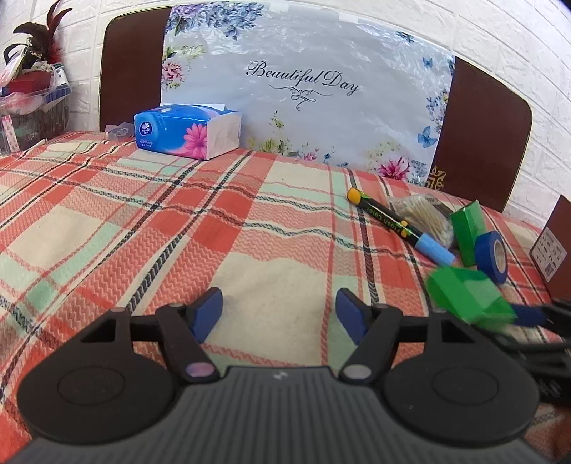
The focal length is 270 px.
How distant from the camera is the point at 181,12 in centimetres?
31.4

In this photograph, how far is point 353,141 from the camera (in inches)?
15.76

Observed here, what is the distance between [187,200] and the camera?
0.247 metres

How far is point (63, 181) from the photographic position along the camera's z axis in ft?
0.801

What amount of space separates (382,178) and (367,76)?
165 millimetres

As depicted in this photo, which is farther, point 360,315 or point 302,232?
point 302,232

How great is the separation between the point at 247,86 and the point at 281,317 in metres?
0.362

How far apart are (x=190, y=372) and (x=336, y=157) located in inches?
16.15

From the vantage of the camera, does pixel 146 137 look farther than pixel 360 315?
Yes

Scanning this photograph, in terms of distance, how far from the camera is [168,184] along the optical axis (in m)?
0.269

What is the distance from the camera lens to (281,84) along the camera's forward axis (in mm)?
368

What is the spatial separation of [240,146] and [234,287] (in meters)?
0.320

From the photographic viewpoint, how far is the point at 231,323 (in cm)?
14.4

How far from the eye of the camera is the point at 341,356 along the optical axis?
0.134m

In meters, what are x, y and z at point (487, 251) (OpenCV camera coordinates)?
(0.204, 0.020, 0.198)

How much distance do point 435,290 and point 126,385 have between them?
7.95 inches

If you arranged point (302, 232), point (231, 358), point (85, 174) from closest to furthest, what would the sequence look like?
point (231, 358) → point (302, 232) → point (85, 174)

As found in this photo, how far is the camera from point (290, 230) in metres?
0.230

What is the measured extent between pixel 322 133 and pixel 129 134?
336 mm

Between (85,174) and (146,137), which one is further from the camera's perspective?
(146,137)

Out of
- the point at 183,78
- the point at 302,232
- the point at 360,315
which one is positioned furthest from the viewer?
the point at 183,78

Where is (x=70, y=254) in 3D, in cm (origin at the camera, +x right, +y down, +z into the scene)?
(-16.2, 1.8, 16.0)

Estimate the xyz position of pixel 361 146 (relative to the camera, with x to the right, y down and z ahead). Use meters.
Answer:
(0.136, -0.139, 0.402)
